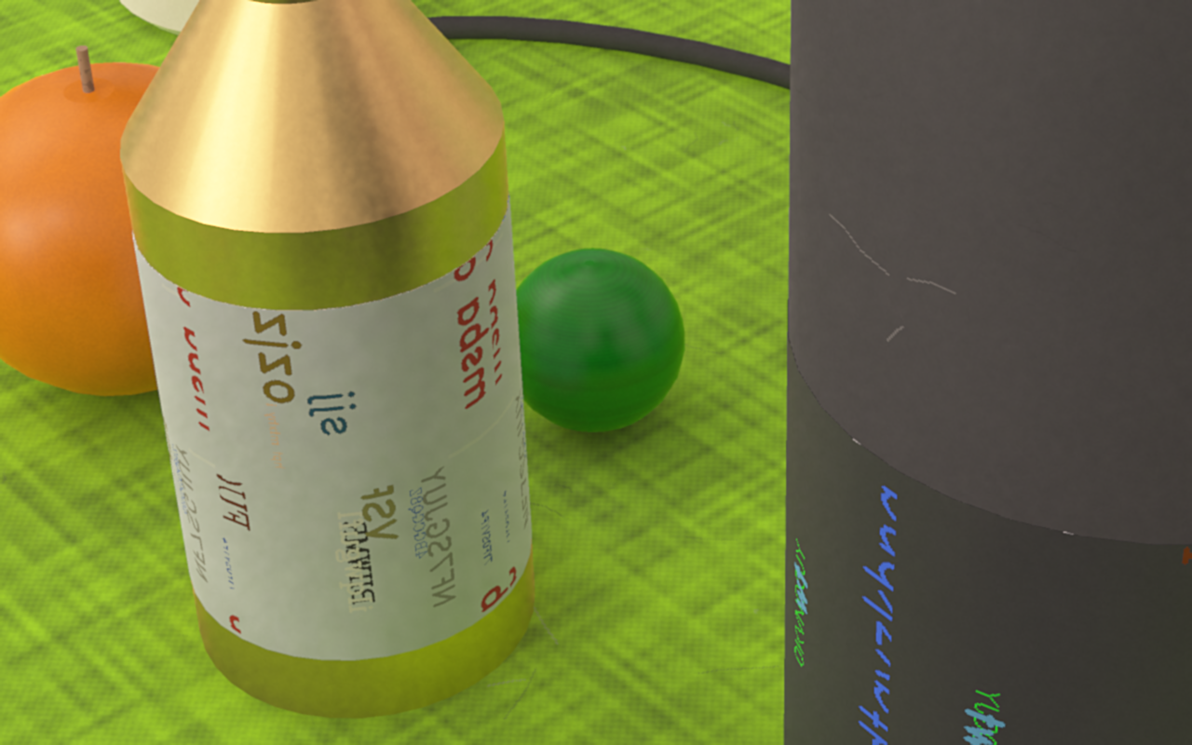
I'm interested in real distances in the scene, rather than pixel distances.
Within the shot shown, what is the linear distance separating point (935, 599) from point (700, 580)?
0.22 meters

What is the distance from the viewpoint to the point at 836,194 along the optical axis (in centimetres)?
28.7

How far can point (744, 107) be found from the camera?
2.213 feet

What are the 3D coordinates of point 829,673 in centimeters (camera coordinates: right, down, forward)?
(3.0, 3.8, 32.8)

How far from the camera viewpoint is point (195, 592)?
1.644 feet

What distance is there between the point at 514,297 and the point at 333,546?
5.6cm

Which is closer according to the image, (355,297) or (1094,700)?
(1094,700)

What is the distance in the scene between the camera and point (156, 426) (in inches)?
22.41

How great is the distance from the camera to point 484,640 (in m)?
0.49

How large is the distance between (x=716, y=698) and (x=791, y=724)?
0.14 metres

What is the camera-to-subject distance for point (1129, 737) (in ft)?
0.99

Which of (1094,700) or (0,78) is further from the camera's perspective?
(0,78)

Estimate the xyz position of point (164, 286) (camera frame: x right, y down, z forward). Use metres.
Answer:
(-0.075, -0.015, 0.447)

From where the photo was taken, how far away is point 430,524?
1.539 feet

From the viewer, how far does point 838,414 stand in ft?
0.99

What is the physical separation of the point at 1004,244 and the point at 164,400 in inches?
9.34

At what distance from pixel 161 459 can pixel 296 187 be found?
0.15 m

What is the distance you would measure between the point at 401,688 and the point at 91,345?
0.11 metres

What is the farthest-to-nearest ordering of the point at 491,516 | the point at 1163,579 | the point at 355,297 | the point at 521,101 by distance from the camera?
the point at 521,101 > the point at 491,516 > the point at 355,297 > the point at 1163,579

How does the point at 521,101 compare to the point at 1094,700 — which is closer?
the point at 1094,700

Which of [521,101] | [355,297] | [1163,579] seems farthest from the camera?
[521,101]

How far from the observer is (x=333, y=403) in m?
0.45

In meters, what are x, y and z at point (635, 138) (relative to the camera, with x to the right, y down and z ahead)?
(0.010, -0.061, 0.664)
